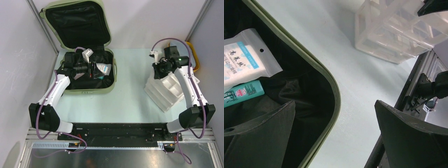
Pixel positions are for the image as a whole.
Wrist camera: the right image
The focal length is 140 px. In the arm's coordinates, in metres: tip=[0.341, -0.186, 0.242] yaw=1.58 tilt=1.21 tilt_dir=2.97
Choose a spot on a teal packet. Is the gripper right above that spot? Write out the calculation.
Teal packet: pixel (243, 92)
Where the gripper would land: (299, 114)
Gap right in the image ≈ -0.122 m
Gap up in the image ≈ 0.042 m
Image right, in the arm's axes = (cos(yaw), sin(yaw)) = (cos(1.58), sin(1.58)) = (-0.009, 1.000)
Image up, in the arm's axes = (-sin(yaw), cos(yaw)) = (-1.000, -0.009)
Move = gap right × image right + gap up × image up = -0.122 × (-0.009, 1.000) + 0.042 × (-1.000, -0.009) = (-0.041, -0.122) m
Target = tip + move = (0.341, -0.186) + (-0.041, -0.122) = (0.300, -0.308) m
Distance to move = √((-0.041)² + (-0.122)²) = 0.129 m
Lined up (within 0.02 m)? 0.129 ≥ 0.02, so no
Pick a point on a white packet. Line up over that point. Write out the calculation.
White packet: pixel (245, 56)
Where the gripper would land: (299, 114)
Gap right in the image ≈ -0.123 m
Gap up in the image ≈ 0.107 m
Image right, in the arm's axes = (cos(yaw), sin(yaw)) = (cos(1.58), sin(1.58)) = (-0.009, 1.000)
Image up, in the arm's axes = (-sin(yaw), cos(yaw)) = (-1.000, -0.009)
Move = gap right × image right + gap up × image up = -0.123 × (-0.009, 1.000) + 0.107 × (-1.000, -0.009) = (-0.106, -0.124) m
Target = tip + move = (0.341, -0.186) + (-0.106, -0.124) = (0.235, -0.310) m
Distance to move = √((-0.106)² + (-0.124)²) = 0.163 m
Lined up already (within 0.02 m)? 0.163 ≥ 0.02, so no
